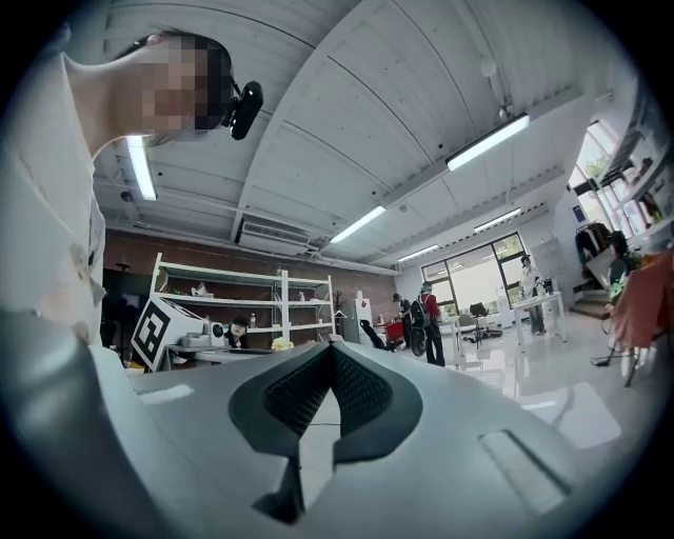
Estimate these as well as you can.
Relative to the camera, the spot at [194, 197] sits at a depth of 1.84 m.
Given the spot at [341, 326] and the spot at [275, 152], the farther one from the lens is the spot at [341, 326].
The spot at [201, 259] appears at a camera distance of 2.50 m.
